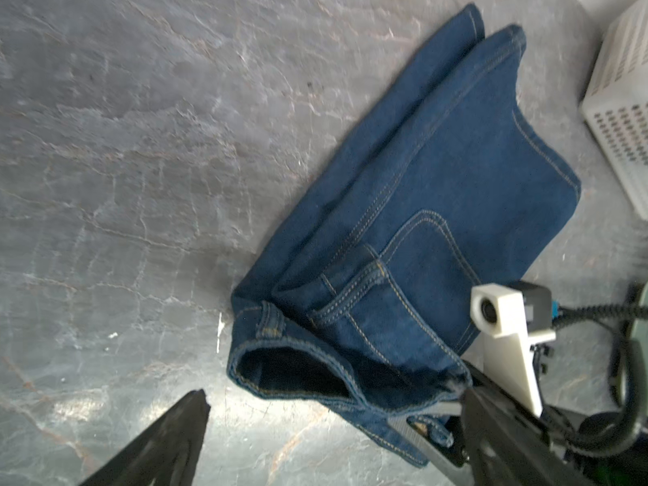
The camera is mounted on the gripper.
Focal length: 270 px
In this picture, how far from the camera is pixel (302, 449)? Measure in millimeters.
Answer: Close to 212 millimeters.
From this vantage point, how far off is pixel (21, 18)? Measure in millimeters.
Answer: The depth is 152 millimeters.
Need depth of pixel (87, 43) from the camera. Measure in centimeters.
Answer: The depth is 16.4 centimeters.
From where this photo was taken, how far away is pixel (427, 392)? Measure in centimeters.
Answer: About 18.2 centimeters.
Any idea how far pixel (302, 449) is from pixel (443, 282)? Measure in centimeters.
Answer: roughly 18.7 centimeters
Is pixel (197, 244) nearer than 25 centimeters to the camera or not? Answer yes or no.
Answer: Yes.
